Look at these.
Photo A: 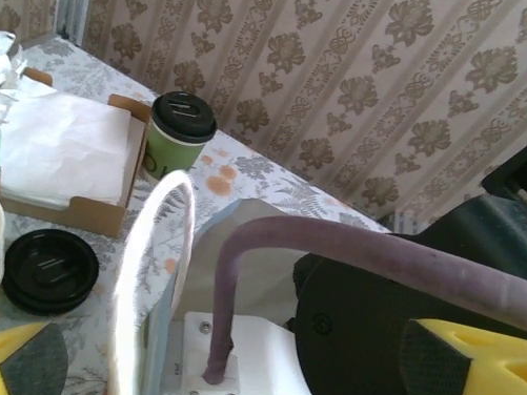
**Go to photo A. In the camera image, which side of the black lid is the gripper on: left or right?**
Right.

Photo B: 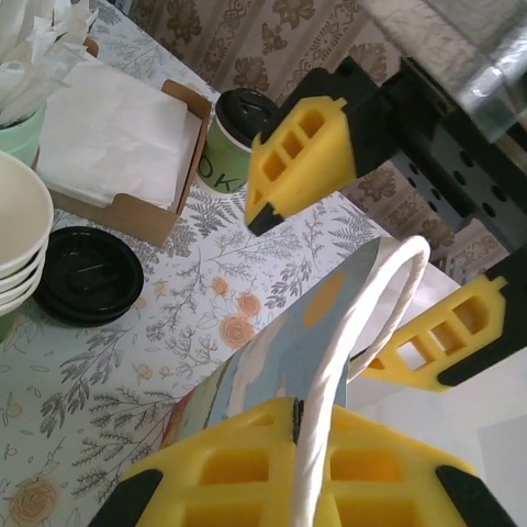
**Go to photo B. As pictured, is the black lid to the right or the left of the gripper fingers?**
Left.

